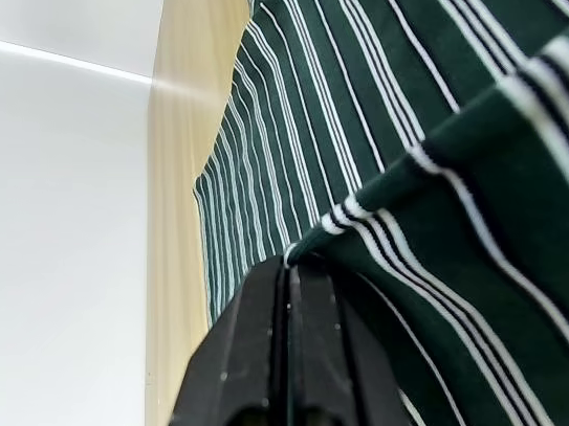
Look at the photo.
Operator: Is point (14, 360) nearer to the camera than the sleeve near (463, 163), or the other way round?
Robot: The sleeve near (463, 163).
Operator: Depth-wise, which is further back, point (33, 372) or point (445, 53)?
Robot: Point (33, 372).
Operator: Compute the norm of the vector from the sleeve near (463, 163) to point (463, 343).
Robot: ~0.045 metres.
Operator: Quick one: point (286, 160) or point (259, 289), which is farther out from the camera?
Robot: Point (286, 160).
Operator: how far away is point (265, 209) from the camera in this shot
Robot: ~0.216 metres.
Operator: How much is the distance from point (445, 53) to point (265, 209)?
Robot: ~0.134 metres.
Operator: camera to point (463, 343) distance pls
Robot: ~0.080 metres.
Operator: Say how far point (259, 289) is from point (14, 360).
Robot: ~0.644 metres.
